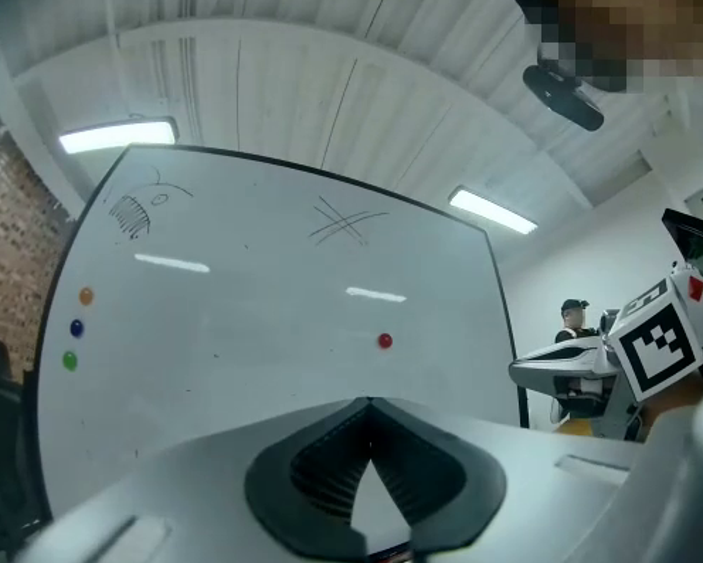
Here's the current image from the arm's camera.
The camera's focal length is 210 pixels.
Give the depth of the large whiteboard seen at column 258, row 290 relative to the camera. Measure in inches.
14.6 inches
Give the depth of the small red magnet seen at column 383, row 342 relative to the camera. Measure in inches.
16.2 inches
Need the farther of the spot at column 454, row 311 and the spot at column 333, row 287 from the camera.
The spot at column 454, row 311
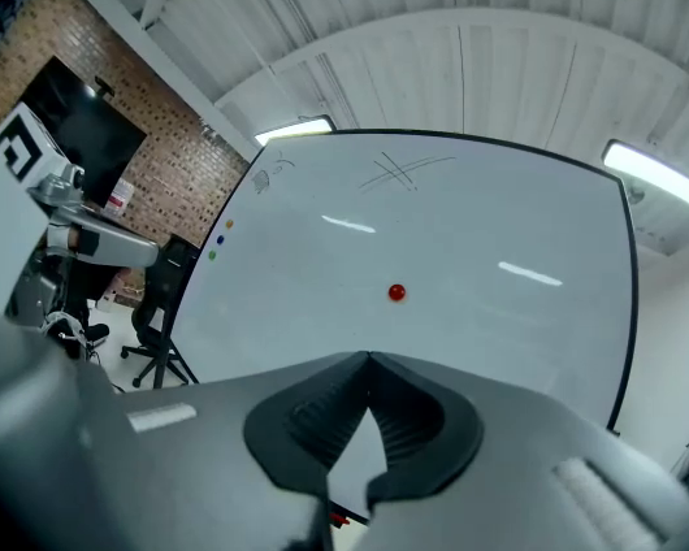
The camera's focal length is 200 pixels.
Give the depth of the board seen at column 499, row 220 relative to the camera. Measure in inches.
11.2 inches
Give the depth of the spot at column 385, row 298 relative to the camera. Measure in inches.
13.5 inches
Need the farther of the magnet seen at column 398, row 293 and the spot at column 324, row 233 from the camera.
The spot at column 324, row 233
